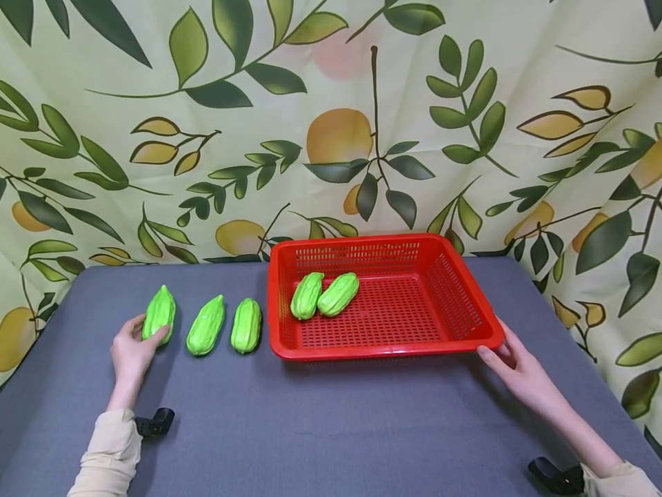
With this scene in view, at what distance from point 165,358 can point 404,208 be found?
0.55 m

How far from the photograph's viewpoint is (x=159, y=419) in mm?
430

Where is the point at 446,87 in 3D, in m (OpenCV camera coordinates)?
(0.161, -0.252, 0.476)

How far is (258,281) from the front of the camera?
2.290ft

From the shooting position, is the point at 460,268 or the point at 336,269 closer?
the point at 460,268

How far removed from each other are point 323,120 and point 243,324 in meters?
0.40

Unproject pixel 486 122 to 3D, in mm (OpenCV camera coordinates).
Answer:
(237, -215, 528)

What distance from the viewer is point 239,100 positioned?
43.1 cm

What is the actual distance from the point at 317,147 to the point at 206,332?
39.8cm

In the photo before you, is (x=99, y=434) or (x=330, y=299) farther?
(x=330, y=299)

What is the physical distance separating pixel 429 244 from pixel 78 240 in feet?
2.43

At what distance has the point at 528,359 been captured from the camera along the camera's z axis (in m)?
0.46

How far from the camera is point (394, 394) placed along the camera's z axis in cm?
52.7

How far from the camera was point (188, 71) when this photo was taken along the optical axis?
39.3 cm

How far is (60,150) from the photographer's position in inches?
17.57

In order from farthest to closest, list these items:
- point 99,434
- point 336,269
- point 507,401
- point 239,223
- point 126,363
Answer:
point 336,269, point 239,223, point 507,401, point 126,363, point 99,434

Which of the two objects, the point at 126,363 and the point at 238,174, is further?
the point at 238,174

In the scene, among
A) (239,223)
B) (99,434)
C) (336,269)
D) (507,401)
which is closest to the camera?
(99,434)

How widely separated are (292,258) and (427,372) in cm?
32.9

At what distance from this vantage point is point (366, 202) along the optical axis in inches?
24.60

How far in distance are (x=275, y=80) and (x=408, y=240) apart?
0.42 m

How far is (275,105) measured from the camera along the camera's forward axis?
44.5cm

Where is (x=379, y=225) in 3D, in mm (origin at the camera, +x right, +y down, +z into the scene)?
(99, -53, 682)
